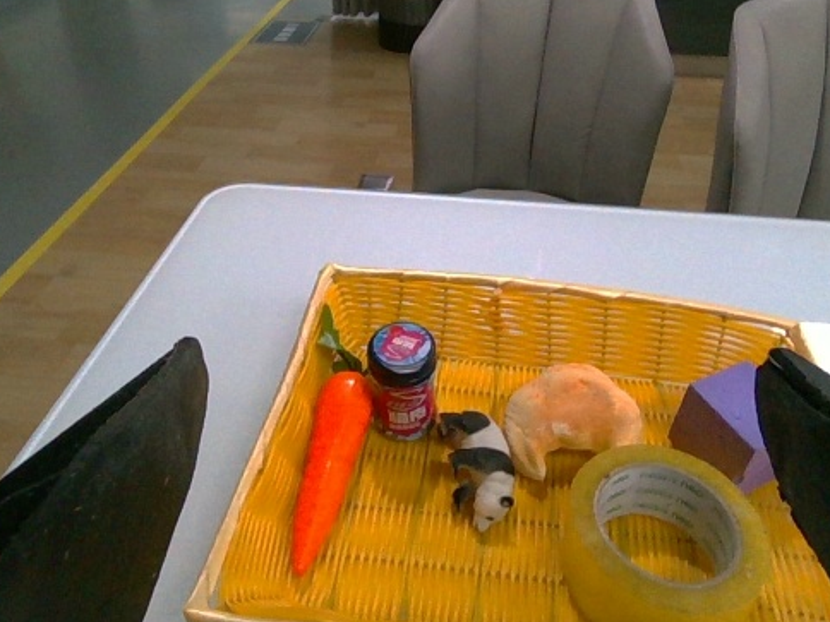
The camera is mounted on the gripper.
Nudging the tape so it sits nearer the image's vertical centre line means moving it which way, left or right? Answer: left
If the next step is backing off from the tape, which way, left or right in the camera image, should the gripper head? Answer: left
